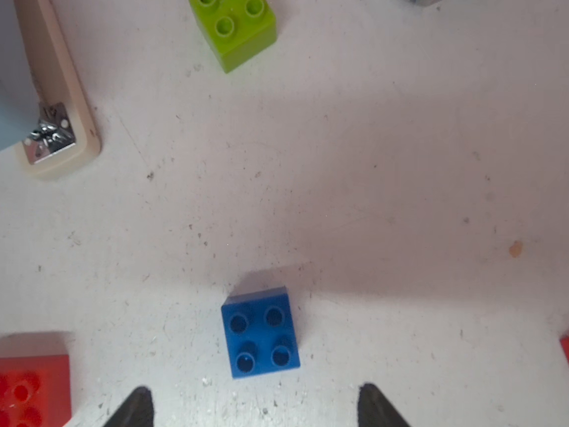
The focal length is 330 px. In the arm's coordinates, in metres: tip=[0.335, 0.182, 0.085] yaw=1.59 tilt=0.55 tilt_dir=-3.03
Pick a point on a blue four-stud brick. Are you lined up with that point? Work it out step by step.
Blue four-stud brick: at (260, 332)
Going straight down, the gripper lands at: (268, 344)
Error right in the image: about -0.003 m
Error up in the image: about 0.005 m
Image right, in the arm's axes = (cos(yaw), sin(yaw)) = (cos(1.59), sin(1.59)) = (-0.019, 1.000)
Image up, in the arm's axes = (-sin(yaw), cos(yaw)) = (-1.000, -0.019)
Move = error right * image right + error up * image up = -0.003 * (-0.019, 1.000) + 0.005 * (-1.000, -0.019) = (-0.005, -0.003) m
New position = tip + move = (0.335, 0.182) + (-0.005, -0.003) = (0.330, 0.179) m
Length of the move = sqrt((-0.005)^2 + (-0.003)^2) = 0.006 m
Lined up (within 0.02 m)? 0.006 < 0.02, so yes
